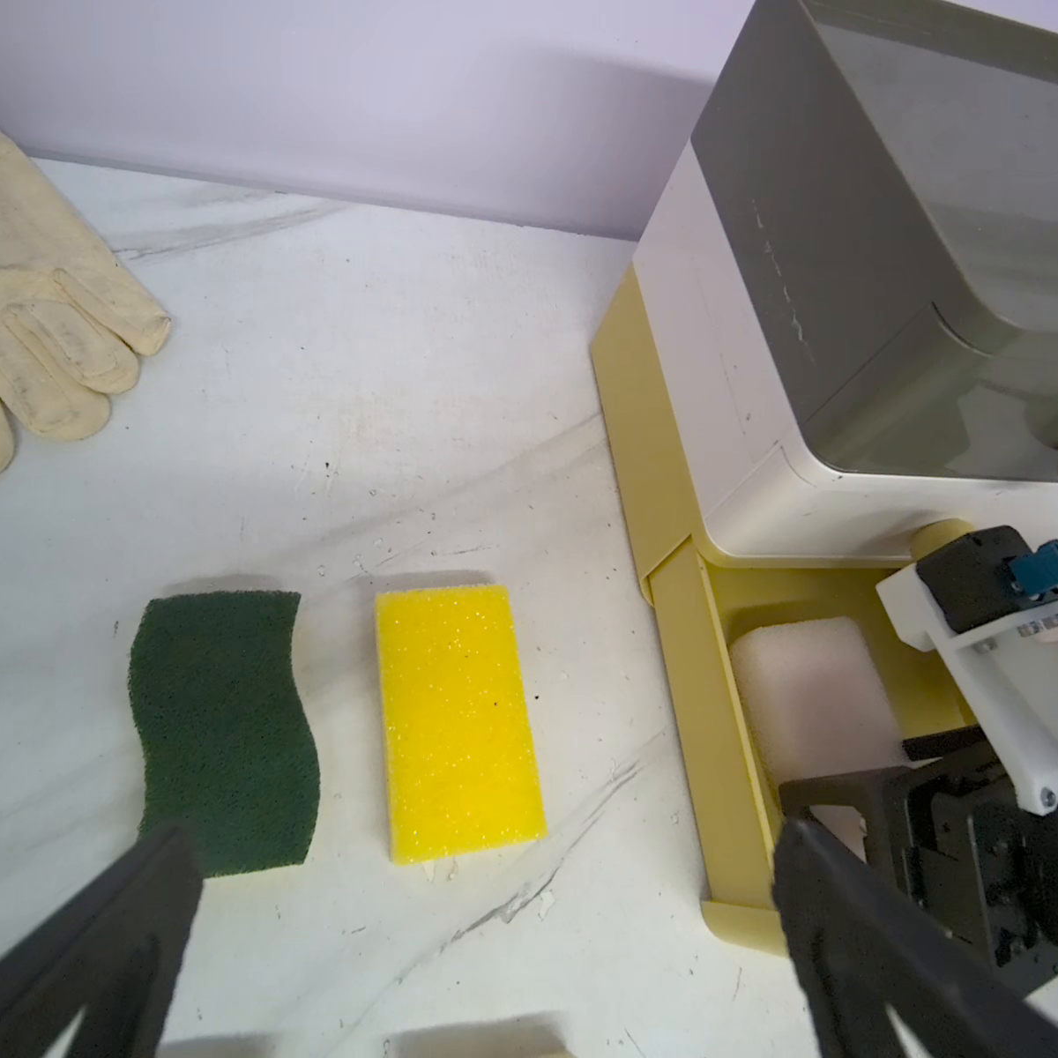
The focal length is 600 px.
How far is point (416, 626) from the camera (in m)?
0.293
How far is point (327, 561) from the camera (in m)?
0.320
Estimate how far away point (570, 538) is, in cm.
36.0
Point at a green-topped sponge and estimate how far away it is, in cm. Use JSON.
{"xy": [216, 703], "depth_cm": 25.7}
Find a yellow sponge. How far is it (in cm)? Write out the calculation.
Location: (457, 721)
Opposite edges: (384, 728), (527, 719)
Size in the image = sqrt((527 - 384)^2 + (728 - 719)^2) = 143 px
Actual size ≈ 6.8 cm
Distance from the camera = focal length * actual size / size in the image = 600 * 6.8 / 143 = 28.5 cm
